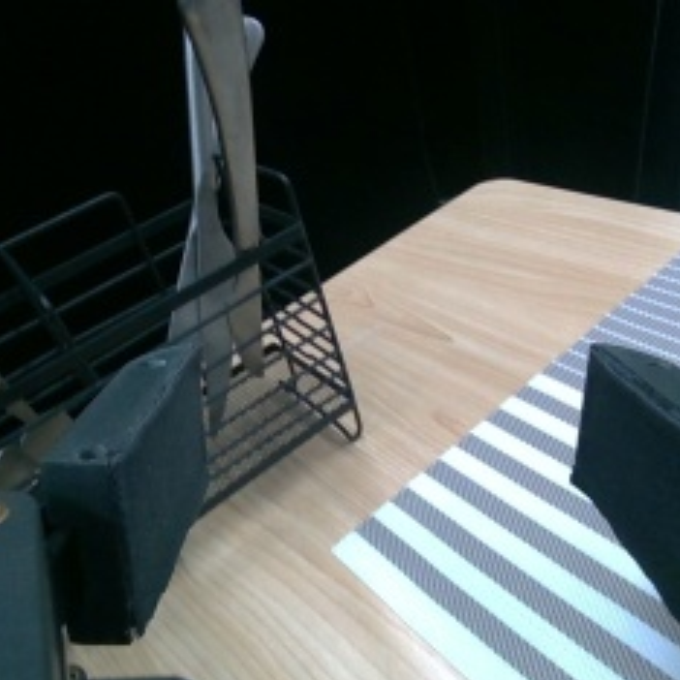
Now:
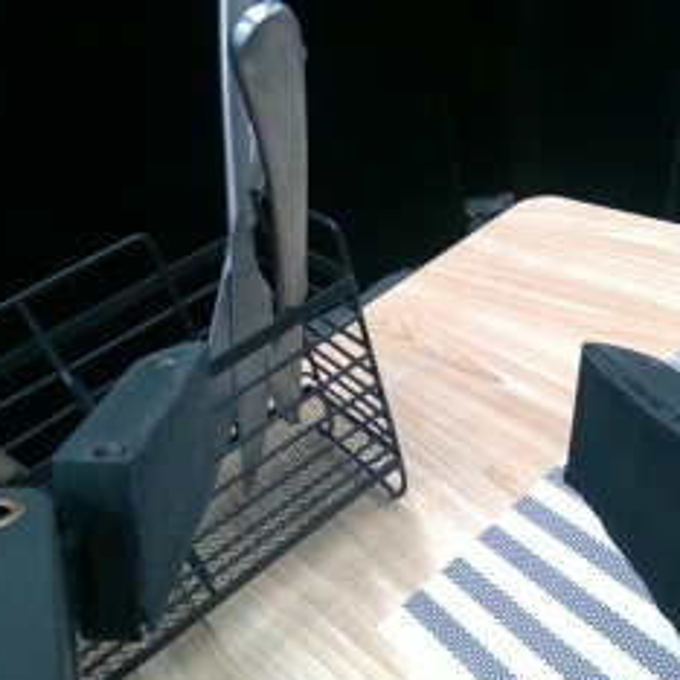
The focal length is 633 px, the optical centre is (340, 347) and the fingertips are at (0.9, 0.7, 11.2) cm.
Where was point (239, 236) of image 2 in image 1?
[204, 196]
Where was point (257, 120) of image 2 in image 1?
[204, 68]
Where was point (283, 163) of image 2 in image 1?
[229, 106]
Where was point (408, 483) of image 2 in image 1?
[363, 429]
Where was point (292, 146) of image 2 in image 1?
[236, 90]
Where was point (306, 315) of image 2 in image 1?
[261, 256]
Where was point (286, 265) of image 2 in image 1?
[238, 207]
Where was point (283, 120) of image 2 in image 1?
[226, 65]
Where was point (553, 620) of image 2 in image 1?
[503, 546]
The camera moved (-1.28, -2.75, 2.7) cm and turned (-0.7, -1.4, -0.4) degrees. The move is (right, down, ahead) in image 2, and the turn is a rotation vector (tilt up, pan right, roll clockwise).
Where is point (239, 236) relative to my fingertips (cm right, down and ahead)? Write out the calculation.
Match in image 1: (204, 196)
Lens distortion: small
With the camera's turn undone = (204, 196) rotated by (0.7, 1.4, 0.4) degrees = (221, 188)
Parallax in y = 188 - 236 = -48 px
Pixels from centre = 188 - 347 = -159 px
Depth = (focal length × move down - pixels from centre × move ahead) / parallax = (633 × (-2.75) - (-159) × 2.7) / (-48) = (-1740.75 - (-429.3)) / (-48) = -1311.45 / (-48) = 27.3 cm
Right of the camera = (x - centre x) × depth / focal length = (239 - 340) × 27.3 / 633 = -4.4 cm
Down from the camera = (y - centre y) × depth / focal length = (236 - 347) × 27.3 / 633 = -4.8 cm
From the fingertips = (right, down, depth) - fingertips = (-4.4, -4.8, 27.3) - (0.9, 0.7, 11.2) = (-5.3, -5.5, 16.1) cm
Would closing now pinch that exact spot? no
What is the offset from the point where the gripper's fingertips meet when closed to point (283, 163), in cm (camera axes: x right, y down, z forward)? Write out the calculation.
Match in image 1: (229, 106)
Lens distortion: small
With the camera's turn undone = (229, 106) rotated by (0.7, 1.4, 0.4) degrees = (246, 97)
Parallax in y = 97 - 163 = -66 px
Pixels from centre = 97 - 347 = -250 px
Depth = (focal length × move down - pixels from centre × move ahead) / parallax = (633 × (-2.75) - (-250) × 2.7) / (-66) = (-1740.75 - (-675)) / (-66) = -1065.75 / (-66) = 16.1 cm
Right of the camera = (x - centre x) × depth / focal length = (283 - 340) × 16.1 / 633 = -1.4 cm
Down from the camera = (y - centre y) × depth / focal length = (163 - 347) × 16.1 / 633 = -4.7 cm
From the fingertips = (right, down, depth) - fingertips = (-1.4, -4.7, 16.1) - (0.9, 0.7, 11.2) = (-2.3, -5.4, 4.9) cm
Would closing now pinch that exact spot? no
